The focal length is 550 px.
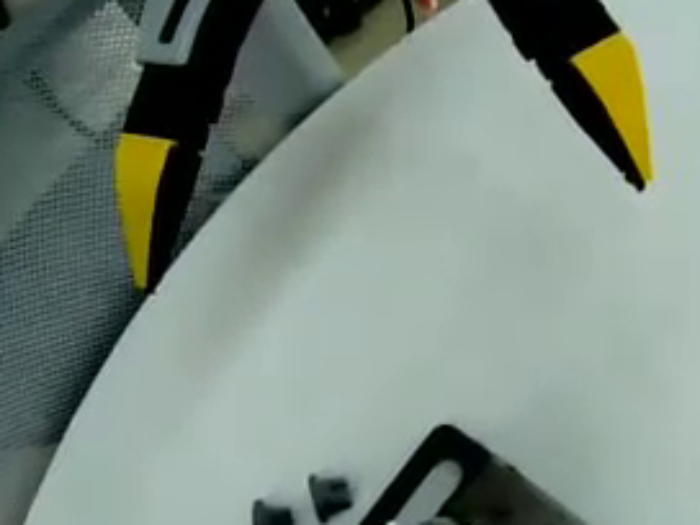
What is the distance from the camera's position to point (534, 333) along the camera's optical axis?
205mm

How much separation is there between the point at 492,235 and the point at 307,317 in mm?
89

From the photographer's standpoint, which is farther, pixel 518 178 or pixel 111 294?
pixel 111 294

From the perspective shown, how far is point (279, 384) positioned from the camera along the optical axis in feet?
0.769

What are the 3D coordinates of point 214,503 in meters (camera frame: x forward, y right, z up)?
(0.221, -0.065, -0.098)

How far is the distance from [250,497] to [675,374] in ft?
0.598

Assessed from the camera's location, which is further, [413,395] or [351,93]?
[351,93]

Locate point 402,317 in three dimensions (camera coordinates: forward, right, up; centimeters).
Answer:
(22.8, 2.2, -2.3)

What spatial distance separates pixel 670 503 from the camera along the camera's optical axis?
0.155 metres

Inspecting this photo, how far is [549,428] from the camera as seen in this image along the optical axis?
0.607ft

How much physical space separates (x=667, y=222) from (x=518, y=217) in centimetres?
6.6

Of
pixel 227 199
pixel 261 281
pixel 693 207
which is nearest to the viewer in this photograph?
pixel 693 207

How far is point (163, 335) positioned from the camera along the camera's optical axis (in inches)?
10.77

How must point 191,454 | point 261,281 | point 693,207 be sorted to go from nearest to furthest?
point 693,207
point 191,454
point 261,281

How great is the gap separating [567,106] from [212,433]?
7.69 inches

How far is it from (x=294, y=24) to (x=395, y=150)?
10.5cm

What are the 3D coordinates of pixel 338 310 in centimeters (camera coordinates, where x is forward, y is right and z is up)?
(24.1, -0.5, -2.0)

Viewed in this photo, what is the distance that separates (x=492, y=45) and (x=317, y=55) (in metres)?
0.099

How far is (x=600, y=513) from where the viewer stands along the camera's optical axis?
0.163 metres

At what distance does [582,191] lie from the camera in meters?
0.229

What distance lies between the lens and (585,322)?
0.200m

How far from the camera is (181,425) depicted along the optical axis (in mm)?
245
